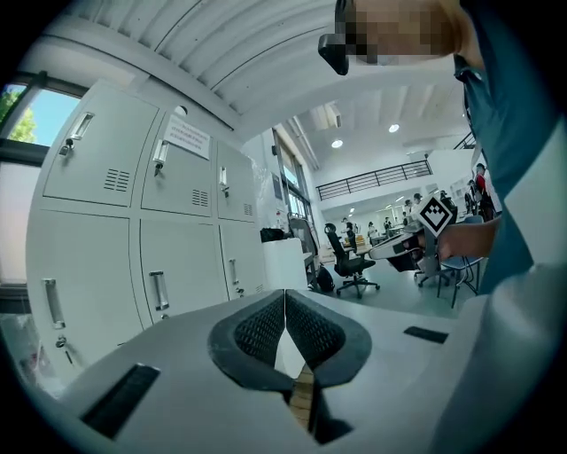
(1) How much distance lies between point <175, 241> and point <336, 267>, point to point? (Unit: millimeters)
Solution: Estimated: 2251 millimeters.
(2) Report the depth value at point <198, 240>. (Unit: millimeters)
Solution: I'd say 451 millimeters.
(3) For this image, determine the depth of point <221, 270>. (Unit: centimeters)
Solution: Somewhere near 51.5 centimeters.
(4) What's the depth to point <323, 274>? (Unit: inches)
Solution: Maybe 93.3 inches.
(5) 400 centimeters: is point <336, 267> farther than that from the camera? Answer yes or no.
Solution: No
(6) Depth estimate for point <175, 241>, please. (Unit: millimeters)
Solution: About 371 millimeters.
